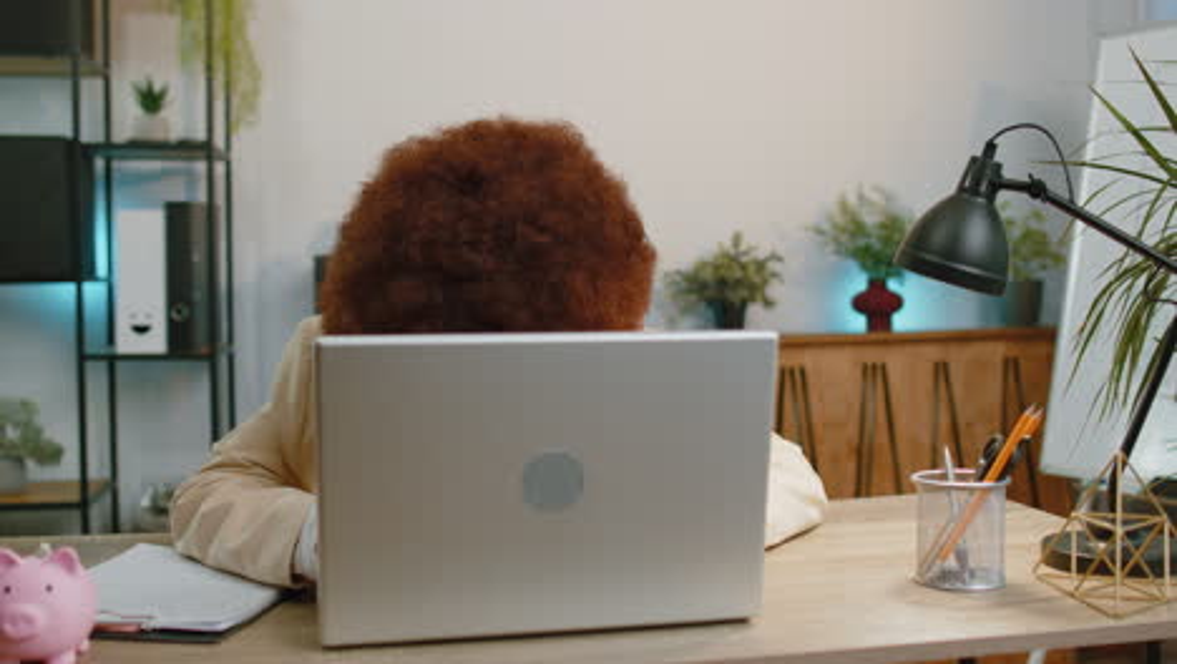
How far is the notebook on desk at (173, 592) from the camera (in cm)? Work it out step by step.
Edges: (90, 568), (251, 621)
True size ≈ 15.8 cm
Apparent size = √((251 − 90)² + (621 − 568)²) = 169 px
Focal length ≈ 1210 px
Distance = focal length × true size / apparent size = 1210 × 15.8 / 169 = 113.1 cm
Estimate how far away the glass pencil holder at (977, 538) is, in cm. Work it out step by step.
Edges: (959, 467), (959, 591)
True size ≈ 12.2 cm
Apparent size = 591 − 467 = 124 px
Distance = focal length × true size / apparent size = 1210 × 12.2 / 124 = 119.0 cm
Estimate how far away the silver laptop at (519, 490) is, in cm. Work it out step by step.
Edges: (319, 493), (767, 493)
True size ≈ 35.7 cm
Apparent size = 767 − 319 = 448 px
Distance = focal length × true size / apparent size = 1210 × 35.7 / 448 = 96.4 cm
